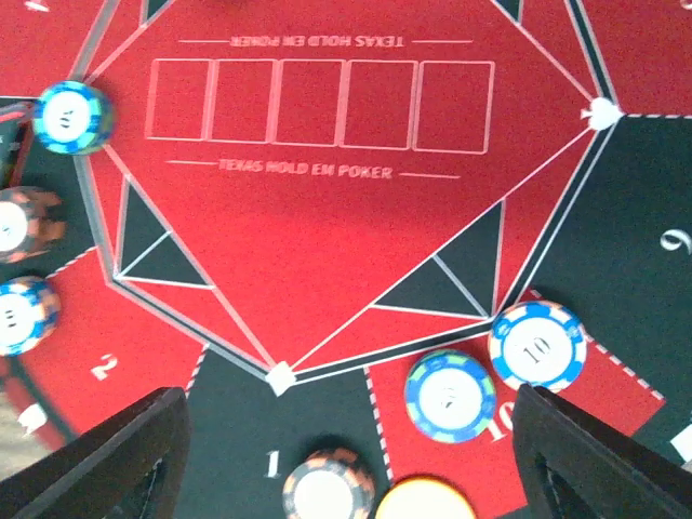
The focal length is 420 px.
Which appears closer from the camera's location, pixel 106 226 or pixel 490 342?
pixel 490 342

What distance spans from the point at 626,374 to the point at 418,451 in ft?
0.34

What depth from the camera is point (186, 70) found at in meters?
0.23

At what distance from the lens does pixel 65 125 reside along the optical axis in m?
0.23

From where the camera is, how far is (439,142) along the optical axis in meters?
0.21

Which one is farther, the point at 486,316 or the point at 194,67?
the point at 194,67

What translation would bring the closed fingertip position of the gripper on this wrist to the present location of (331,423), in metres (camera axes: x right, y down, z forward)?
(-0.008, 0.049, 0.120)

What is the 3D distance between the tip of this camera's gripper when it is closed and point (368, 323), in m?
0.12

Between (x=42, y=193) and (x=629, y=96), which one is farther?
(x=42, y=193)

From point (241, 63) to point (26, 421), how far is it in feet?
0.80

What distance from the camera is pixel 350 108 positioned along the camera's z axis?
0.713 feet

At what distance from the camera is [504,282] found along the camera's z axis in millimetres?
202

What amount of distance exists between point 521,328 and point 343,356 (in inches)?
3.40

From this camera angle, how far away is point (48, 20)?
251 mm

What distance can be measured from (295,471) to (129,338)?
0.388 ft

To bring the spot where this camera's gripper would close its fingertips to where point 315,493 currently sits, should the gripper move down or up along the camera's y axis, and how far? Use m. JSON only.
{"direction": "down", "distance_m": 0.078}

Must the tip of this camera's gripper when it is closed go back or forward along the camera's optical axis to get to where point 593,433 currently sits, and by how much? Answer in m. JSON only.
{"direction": "back", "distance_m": 0.027}

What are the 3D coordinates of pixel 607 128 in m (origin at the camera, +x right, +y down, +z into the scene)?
(0.124, -0.062, 0.196)

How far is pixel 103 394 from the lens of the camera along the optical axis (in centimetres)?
23.8

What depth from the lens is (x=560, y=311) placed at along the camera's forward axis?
18.5 centimetres

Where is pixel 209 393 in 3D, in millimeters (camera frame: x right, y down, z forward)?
(-73, 72, 227)

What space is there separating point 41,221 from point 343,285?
0.556 feet

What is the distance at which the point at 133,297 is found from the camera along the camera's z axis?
0.24m

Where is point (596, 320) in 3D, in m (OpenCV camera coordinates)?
(0.118, 0.028, 0.195)

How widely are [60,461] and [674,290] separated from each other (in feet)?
0.76
